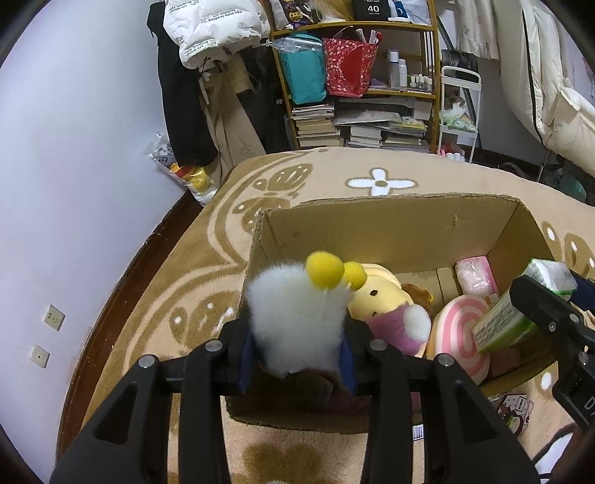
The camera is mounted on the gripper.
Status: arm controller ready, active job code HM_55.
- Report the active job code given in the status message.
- The job code is HM_55.
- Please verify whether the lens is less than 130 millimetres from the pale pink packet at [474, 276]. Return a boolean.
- False
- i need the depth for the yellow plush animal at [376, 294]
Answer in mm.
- Approx. 182 millimetres
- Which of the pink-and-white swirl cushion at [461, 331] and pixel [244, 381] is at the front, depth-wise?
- Pixel [244, 381]
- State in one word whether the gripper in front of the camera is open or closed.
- Open
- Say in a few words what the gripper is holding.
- a fluffy white toy with yellow pompoms
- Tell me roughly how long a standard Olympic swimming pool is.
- A standard Olympic swimming pool is 50 metres long.
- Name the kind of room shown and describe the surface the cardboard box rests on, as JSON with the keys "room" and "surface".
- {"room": "bedroom", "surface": "tan and brown patterned blanket"}
